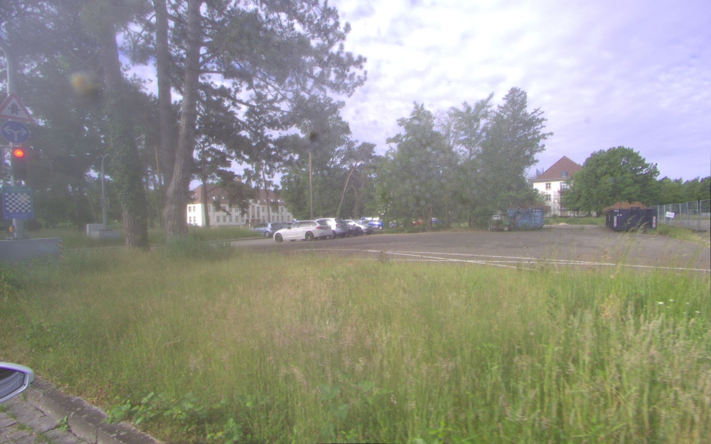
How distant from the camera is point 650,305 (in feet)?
13.5

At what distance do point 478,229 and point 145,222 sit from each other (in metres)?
23.3

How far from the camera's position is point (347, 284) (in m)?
6.34

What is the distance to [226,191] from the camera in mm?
38675

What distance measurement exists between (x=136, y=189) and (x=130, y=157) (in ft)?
3.56

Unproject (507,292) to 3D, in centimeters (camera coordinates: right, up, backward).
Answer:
(195, -79, -470)

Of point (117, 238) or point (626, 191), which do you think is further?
point (626, 191)

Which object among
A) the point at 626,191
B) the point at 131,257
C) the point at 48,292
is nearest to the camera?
the point at 48,292

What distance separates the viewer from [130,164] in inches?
494

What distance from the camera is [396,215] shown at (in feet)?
106

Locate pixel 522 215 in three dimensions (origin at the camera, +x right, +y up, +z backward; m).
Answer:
(13.20, 1.01, -28.77)

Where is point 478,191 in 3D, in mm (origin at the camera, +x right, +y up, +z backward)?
(9814, 2858, -29120)

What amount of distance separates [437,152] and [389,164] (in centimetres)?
389

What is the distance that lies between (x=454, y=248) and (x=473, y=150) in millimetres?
17826

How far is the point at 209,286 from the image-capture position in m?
6.55

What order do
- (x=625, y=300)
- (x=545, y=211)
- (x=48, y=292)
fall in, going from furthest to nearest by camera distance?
(x=545, y=211), (x=48, y=292), (x=625, y=300)

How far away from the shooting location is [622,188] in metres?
63.7

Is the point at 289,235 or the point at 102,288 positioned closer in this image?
the point at 102,288

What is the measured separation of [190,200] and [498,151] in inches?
950

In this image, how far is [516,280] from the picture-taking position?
5.65m

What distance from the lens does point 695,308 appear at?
10.9 feet

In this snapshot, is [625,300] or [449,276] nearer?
[625,300]

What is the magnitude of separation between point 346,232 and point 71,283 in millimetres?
21179
